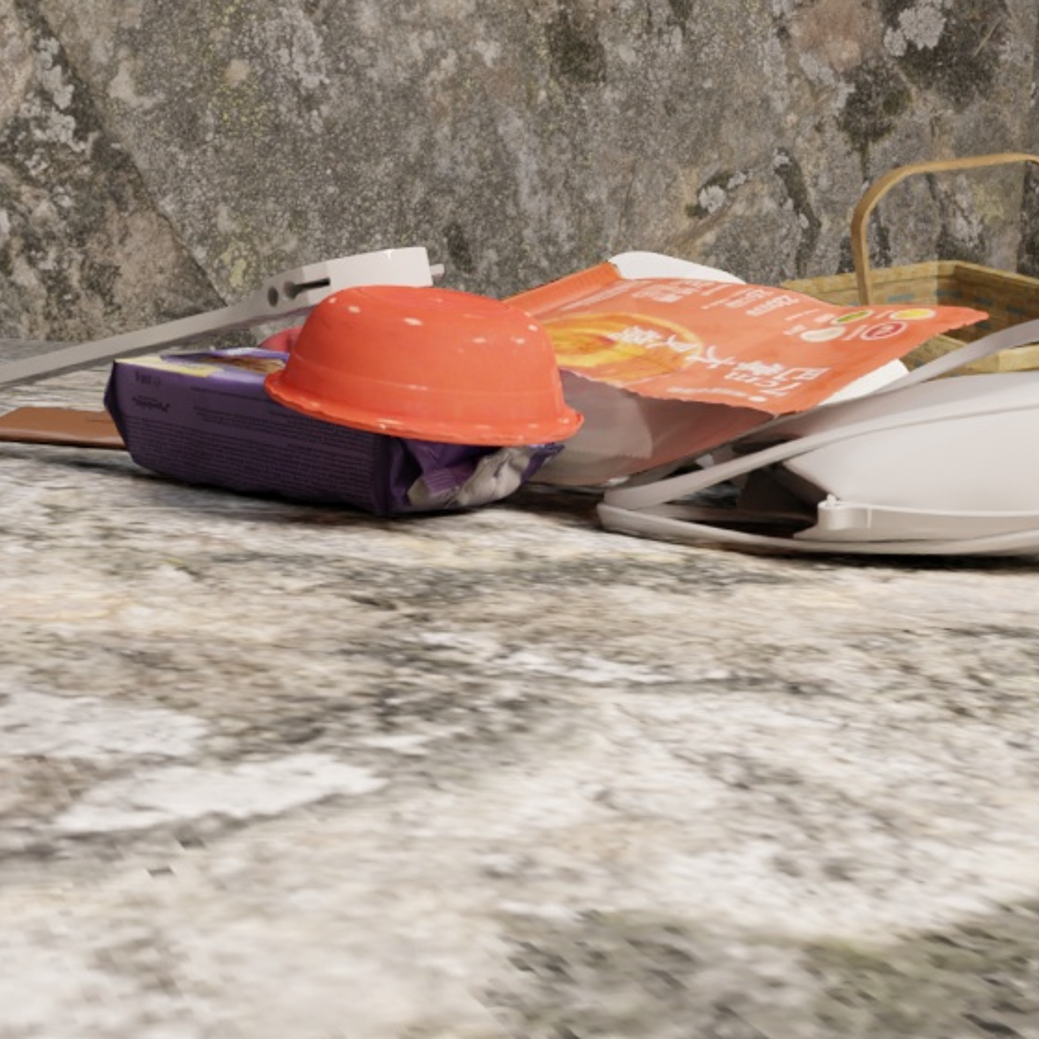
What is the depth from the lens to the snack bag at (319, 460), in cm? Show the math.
Opposite edges: (104, 394), (542, 463)
Physical size parallel to the image plane ≈ 20.2 cm
Size in pixels = √((542 − 104)² + (463 − 394)²) = 443 px
Focal length ≈ 1710 px
Distance = focal length × physical size ÷ size in pixels = 1710 × 20.2 ÷ 443 = 78.0 cm
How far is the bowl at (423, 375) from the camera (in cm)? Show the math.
Opposite edges: (265, 381), (581, 419)
Physical size parallel to the image plane ≈ 12.9 cm
Size in pixels = √((581 − 265)² + (419 − 381)²) = 318 px
Distance = focal length × physical size ÷ size in pixels = 1710 × 12.9 ÷ 318 = 69.4 cm
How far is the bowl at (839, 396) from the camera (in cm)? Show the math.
Opposite edges: (701, 466), (905, 365)
Physical size parallel to the image plane ≈ 11.9 cm
Size in pixels = √((905 − 701)² + (466 − 365)²) = 228 px
Distance = focal length × physical size ÷ size in pixels = 1710 × 11.9 ÷ 228 = 89.2 cm
